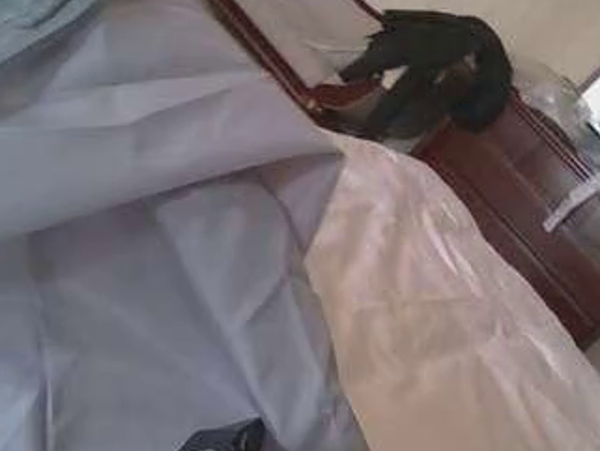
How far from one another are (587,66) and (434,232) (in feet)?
8.11

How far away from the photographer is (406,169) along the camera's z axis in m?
1.55

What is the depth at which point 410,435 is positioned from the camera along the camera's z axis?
2.239 feet

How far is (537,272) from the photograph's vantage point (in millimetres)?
3005

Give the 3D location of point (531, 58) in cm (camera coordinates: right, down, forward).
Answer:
(115.1, -83.0, 355.6)

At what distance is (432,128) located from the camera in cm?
328.0

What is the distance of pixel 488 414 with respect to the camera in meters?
0.86

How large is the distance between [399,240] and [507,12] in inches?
112.15

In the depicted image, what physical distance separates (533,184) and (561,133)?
253 millimetres

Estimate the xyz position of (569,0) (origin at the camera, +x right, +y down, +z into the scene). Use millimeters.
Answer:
(1315, -1102, 3483)

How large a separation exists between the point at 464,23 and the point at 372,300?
7.877ft

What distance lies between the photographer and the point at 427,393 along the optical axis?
2.556 feet

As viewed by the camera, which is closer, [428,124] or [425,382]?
[425,382]

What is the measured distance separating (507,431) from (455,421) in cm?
14.0

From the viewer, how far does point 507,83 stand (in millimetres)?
3088

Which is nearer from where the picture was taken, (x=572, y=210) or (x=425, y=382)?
(x=425, y=382)

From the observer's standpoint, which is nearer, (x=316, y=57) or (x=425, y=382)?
(x=425, y=382)

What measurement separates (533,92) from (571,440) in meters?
2.37

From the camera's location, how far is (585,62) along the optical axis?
342.4 cm

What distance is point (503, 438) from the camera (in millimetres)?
839

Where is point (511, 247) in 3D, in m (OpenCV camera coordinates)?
(0.911, 0.096, 3.070)
